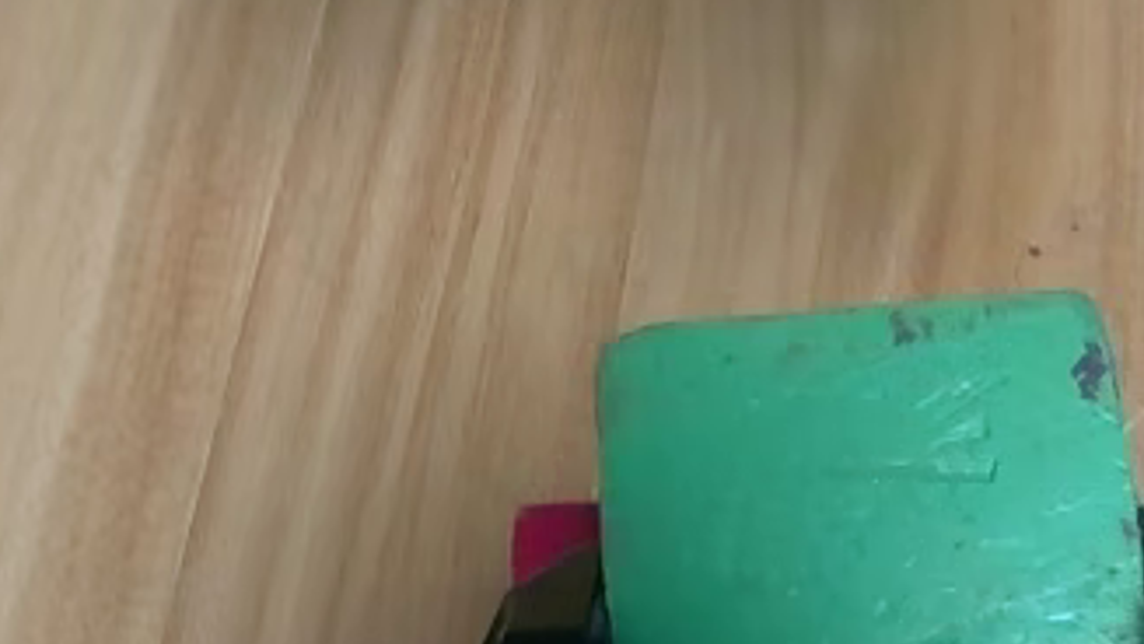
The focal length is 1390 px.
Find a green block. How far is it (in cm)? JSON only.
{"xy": [872, 544], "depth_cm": 11.3}
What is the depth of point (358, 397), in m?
0.21
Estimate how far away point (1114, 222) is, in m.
0.21
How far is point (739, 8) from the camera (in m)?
0.23
